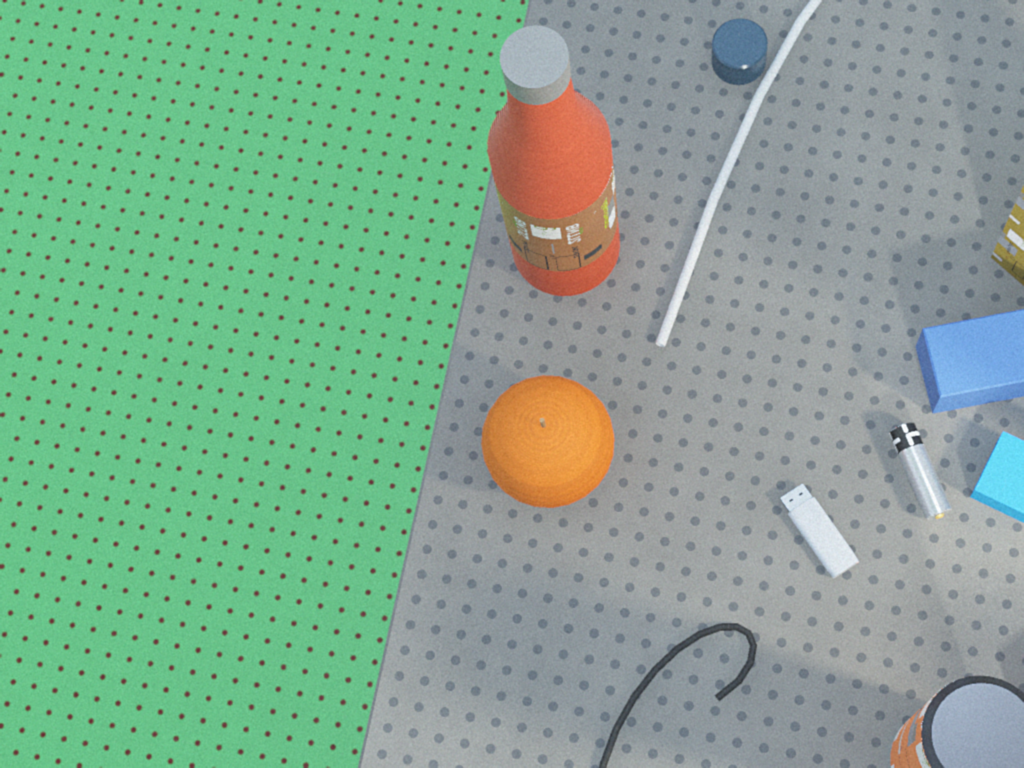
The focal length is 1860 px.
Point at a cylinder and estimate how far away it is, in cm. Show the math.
Pixel: (739, 51)
Endpoints: (737, 84), (741, 18)
Size in the image = √((741 - 737)² + (84 - 18)²) = 66 px
True size ≈ 3.6 cm
Distance = focal length × true size / size in the image = 1860 × 3.6 / 66 = 101.5 cm
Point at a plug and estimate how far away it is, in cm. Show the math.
Pixel: (819, 531)
Endpoints: (791, 491), (845, 569)
Size in the image = √((845 - 791)² + (569 - 491)²) = 95 px
True size ≈ 4.9 cm
Distance = focal length × true size / size in the image = 1860 × 4.9 / 95 = 95.9 cm
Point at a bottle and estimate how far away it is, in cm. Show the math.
Pixel: (553, 169)
Endpoints: (493, 174), (610, 147)
Size in the image = √((610 - 493)² + (174 - 147)²) = 120 px
True size ≈ 5.7 cm
Distance = focal length × true size / size in the image = 1860 × 5.7 / 120 = 88.3 cm
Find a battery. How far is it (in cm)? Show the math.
Pixel: (920, 471)
Endpoints: (900, 425), (940, 517)
Size in the image = √((940 - 900)² + (517 - 425)²) = 100 px
True size ≈ 5.2 cm
Distance = focal length × true size / size in the image = 1860 × 5.2 / 100 = 96.7 cm
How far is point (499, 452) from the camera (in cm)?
94.3
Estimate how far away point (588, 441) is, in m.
0.938
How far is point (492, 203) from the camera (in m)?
1.040
